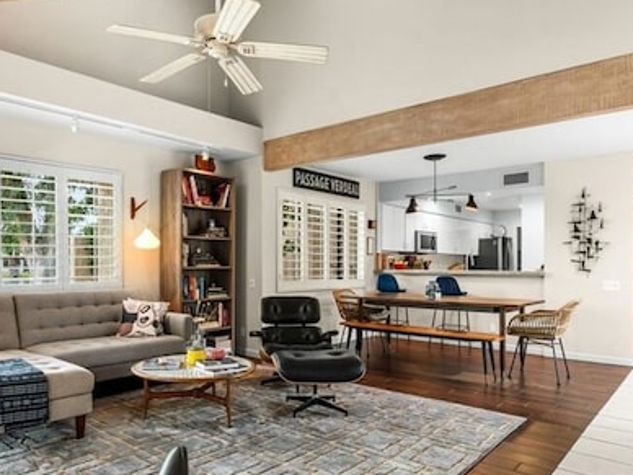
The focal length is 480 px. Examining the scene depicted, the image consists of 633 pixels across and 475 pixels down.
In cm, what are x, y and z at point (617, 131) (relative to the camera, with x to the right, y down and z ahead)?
(305, -108, 552)

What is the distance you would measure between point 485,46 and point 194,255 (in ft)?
12.6

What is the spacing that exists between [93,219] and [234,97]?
2630mm

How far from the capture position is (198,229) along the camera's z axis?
6.13 metres

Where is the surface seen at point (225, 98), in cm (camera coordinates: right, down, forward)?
(-127, -190, 663)

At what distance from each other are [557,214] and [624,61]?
10.3 ft

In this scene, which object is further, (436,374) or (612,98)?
(436,374)

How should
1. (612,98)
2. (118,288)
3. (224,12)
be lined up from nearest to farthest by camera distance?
(224,12) < (612,98) < (118,288)

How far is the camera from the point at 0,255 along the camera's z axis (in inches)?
170

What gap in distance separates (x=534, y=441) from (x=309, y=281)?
3898 mm

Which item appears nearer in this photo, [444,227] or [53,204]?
[53,204]

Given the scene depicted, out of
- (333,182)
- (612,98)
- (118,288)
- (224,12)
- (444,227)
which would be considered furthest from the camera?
(444,227)

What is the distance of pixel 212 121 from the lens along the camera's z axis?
5.73m

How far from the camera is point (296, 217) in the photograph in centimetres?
684

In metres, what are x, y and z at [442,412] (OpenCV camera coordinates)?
(1.02, 1.46, 4.11)

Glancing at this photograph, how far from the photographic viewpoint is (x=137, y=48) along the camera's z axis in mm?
5601

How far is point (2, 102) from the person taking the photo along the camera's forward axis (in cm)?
403

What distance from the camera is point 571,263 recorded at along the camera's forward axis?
677 centimetres

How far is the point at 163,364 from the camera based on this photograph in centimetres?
368

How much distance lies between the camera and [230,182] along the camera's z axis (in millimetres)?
6172

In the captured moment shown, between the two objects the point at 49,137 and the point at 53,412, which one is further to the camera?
the point at 49,137

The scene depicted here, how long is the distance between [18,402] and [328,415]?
7.54 ft

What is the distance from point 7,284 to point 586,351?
6918 mm
